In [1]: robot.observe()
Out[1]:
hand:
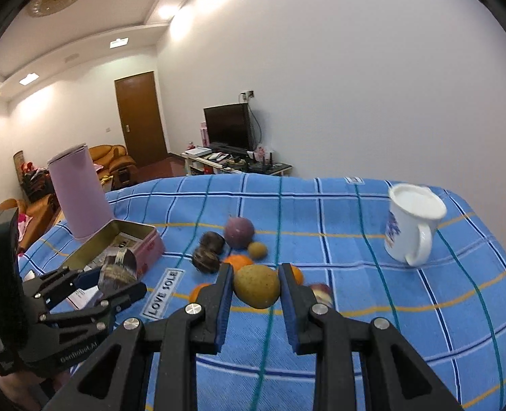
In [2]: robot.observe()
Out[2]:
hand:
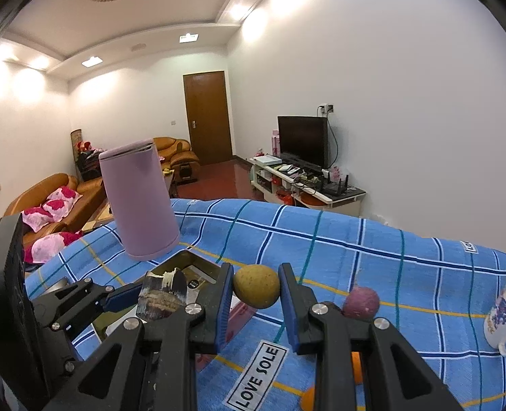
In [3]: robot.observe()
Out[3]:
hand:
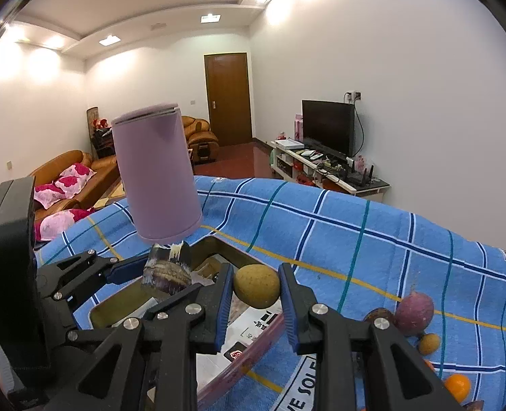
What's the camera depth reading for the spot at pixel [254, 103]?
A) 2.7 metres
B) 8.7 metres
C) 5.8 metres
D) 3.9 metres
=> D) 3.9 metres
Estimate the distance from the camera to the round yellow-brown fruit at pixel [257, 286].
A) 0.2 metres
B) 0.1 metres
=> B) 0.1 metres
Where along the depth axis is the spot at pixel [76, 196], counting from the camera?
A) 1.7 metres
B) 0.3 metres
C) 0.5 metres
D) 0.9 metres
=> A) 1.7 metres
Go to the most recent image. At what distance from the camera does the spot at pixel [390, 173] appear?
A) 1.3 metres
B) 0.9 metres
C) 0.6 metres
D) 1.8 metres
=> A) 1.3 metres
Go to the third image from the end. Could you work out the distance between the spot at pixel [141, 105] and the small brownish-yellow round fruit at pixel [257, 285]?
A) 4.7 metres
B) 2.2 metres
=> A) 4.7 metres
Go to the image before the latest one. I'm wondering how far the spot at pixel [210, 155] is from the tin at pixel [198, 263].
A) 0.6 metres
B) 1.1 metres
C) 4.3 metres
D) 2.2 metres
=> C) 4.3 metres
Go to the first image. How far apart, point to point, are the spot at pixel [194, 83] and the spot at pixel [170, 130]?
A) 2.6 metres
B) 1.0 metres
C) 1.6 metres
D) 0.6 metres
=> C) 1.6 metres
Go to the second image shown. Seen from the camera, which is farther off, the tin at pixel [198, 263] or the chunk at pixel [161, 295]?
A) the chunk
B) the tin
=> B) the tin
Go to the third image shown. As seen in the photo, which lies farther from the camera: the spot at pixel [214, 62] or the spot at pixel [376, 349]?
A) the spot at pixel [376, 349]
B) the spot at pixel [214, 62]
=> B) the spot at pixel [214, 62]
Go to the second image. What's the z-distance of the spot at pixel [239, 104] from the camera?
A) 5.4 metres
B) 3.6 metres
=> B) 3.6 metres
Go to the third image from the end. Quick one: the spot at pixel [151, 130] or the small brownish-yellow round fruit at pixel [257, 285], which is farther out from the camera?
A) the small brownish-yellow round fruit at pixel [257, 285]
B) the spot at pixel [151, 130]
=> B) the spot at pixel [151, 130]
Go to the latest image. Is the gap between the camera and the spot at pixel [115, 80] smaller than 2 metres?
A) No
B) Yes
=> A) No
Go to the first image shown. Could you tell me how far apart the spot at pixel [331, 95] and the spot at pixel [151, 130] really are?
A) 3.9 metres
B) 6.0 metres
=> A) 3.9 metres
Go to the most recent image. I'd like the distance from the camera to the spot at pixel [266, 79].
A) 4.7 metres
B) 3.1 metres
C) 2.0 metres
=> B) 3.1 metres
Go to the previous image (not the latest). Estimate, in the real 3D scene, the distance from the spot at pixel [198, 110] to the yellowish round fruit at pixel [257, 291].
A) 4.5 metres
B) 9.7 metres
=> A) 4.5 metres
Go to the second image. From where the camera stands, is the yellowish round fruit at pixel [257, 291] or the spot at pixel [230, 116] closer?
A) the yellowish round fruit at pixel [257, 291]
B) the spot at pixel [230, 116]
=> A) the yellowish round fruit at pixel [257, 291]
